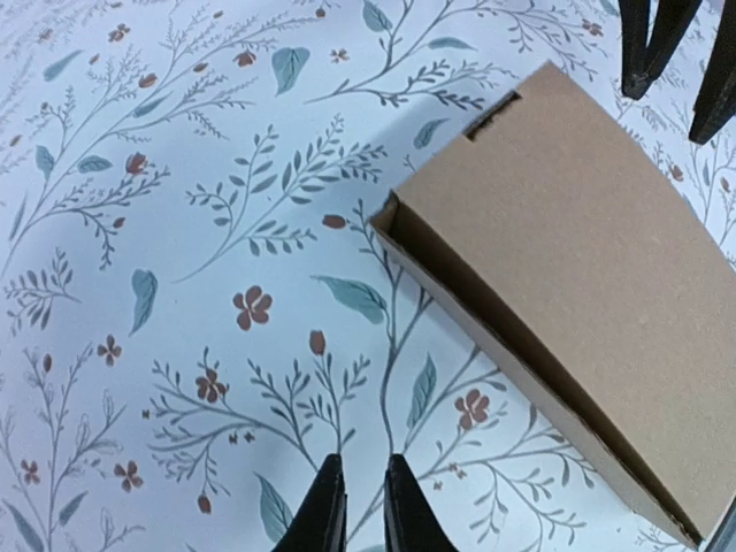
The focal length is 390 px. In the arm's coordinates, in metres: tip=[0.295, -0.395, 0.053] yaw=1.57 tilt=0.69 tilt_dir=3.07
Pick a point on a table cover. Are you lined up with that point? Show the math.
Table cover: at (213, 330)
Going straight down, the gripper lands at: (359, 439)
Offset right in the image ~ -0.058 m
Offset up in the image ~ 0.041 m
Image right, in the arm's axes = (cos(yaw), sin(yaw)) = (cos(1.57), sin(1.57)) = (0.001, 1.000)
Image up, in the arm's axes = (-sin(yaw), cos(yaw)) = (-1.000, 0.001)
Move = offset right * image right + offset up * image up = -0.058 * (0.001, 1.000) + 0.041 * (-1.000, 0.001) = (-0.041, -0.058) m
New position = tip + move = (0.295, -0.395) + (-0.041, -0.058) = (0.254, -0.453) m
Length of the move = sqrt((-0.041)**2 + (-0.058)**2) = 0.071 m
Lined up (within 0.02 m)? 0.071 >= 0.02, so no
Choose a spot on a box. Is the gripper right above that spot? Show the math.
Box: at (541, 229)
Going straight down, the gripper lands at: (359, 439)
Offset right in the image ~ 0.052 m
Offset up in the image ~ 0.066 m
Image right, in the arm's axes = (cos(yaw), sin(yaw)) = (cos(1.57), sin(1.57)) = (0.001, 1.000)
Image up, in the arm's axes = (-sin(yaw), cos(yaw)) = (-1.000, 0.001)
Move = offset right * image right + offset up * image up = 0.052 * (0.001, 1.000) + 0.066 * (-1.000, 0.001) = (-0.066, 0.052) m
New position = tip + move = (0.295, -0.395) + (-0.066, 0.052) = (0.229, -0.343) m
Length of the move = sqrt((-0.066)**2 + 0.052**2) = 0.084 m
Lined up (within 0.02 m)? 0.084 >= 0.02, so no
